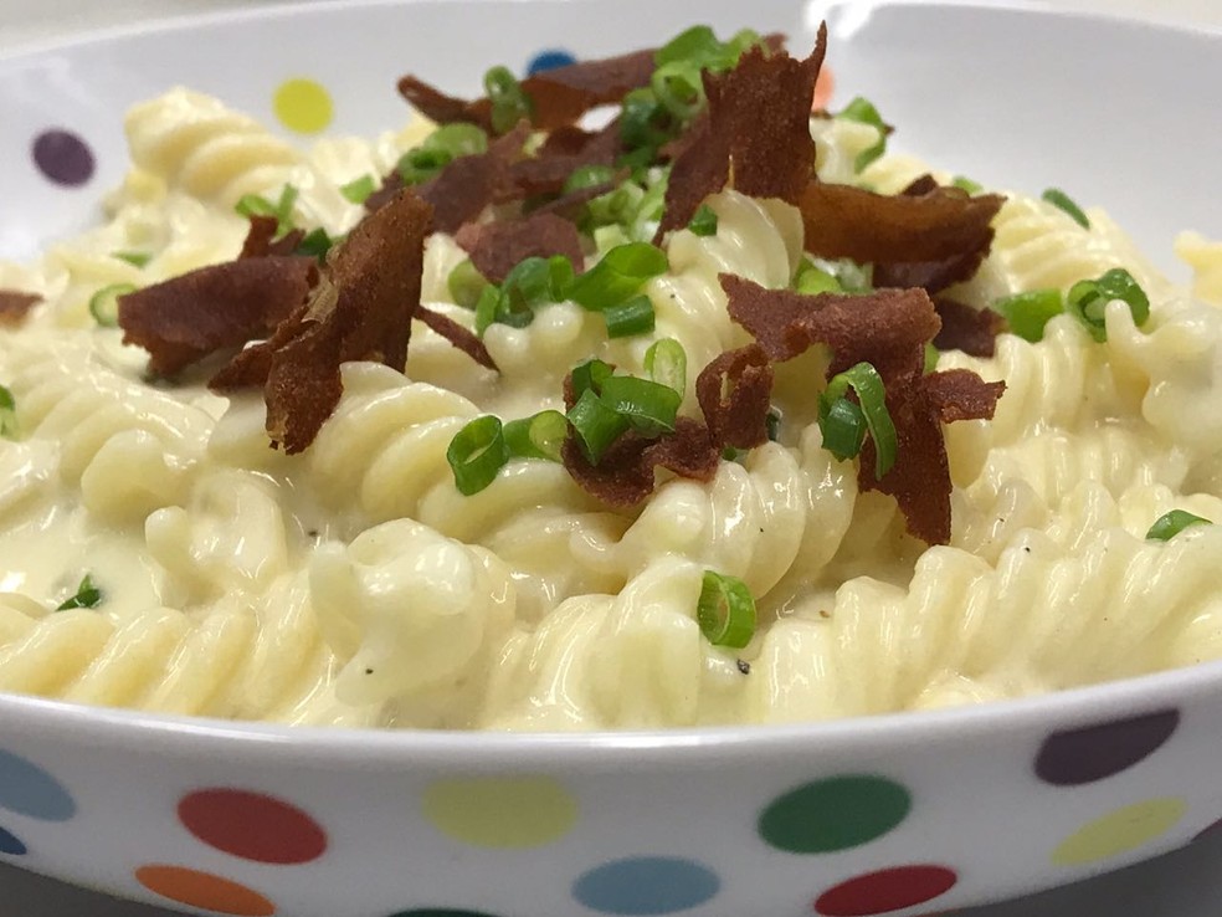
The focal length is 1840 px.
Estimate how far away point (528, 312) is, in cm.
22.0
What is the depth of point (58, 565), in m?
0.207
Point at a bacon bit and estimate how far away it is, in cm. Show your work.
Position in the image: (899, 370)
Edges: (723, 273), (949, 537)
Size in the image = sqrt((949 - 723)^2 + (537 - 273)^2) = 348 px
Actual size ≈ 3.8 cm
Depth = focal length * actual size / size in the image = 1840 * 3.8 / 348 = 20.1 cm
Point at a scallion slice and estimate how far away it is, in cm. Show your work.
Position in the image: (848, 413)
Edges: (843, 372), (879, 477)
Size in the image = sqrt((879 - 843)^2 + (477 - 372)^2) = 111 px
Actual size ≈ 1.2 cm
Depth = focal length * actual size / size in the image = 1840 * 1.2 / 111 = 19.9 cm
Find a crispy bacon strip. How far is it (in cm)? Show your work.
Position in the image: (339, 324)
Edges: (267, 431), (429, 205)
Size in the image = sqrt((429 - 267)^2 + (431 - 205)^2) = 278 px
Actual size ≈ 3.1 cm
Depth = focal length * actual size / size in the image = 1840 * 3.1 / 278 = 20.5 cm
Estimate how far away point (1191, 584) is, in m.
0.185
